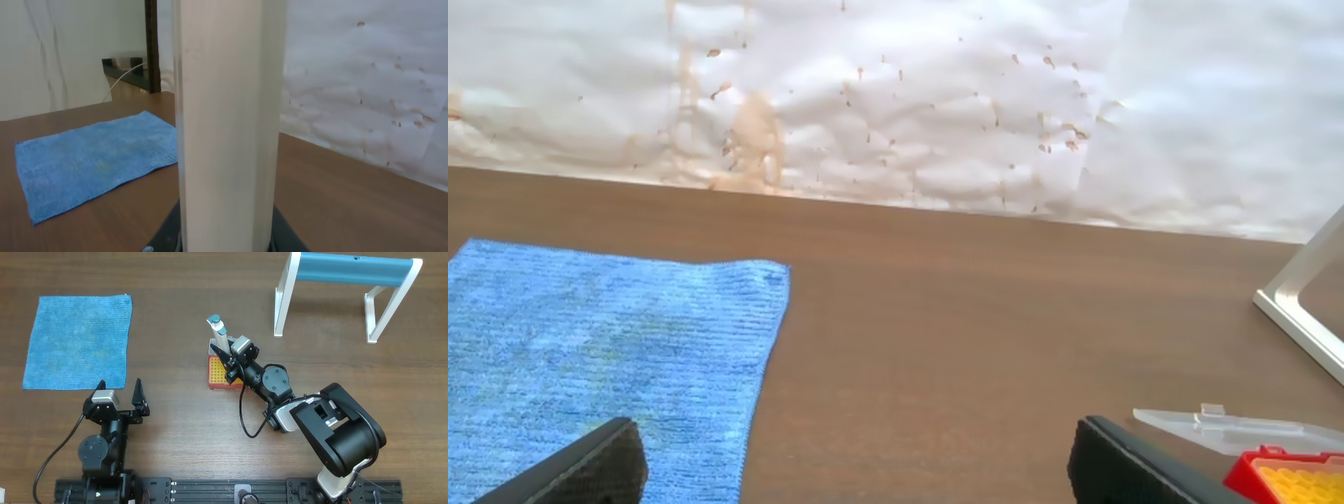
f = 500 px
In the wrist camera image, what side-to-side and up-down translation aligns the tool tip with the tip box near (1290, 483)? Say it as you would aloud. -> Right twenty-one centimetres, down thirteen centimetres
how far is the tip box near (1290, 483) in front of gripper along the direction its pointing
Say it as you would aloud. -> Eleven centimetres
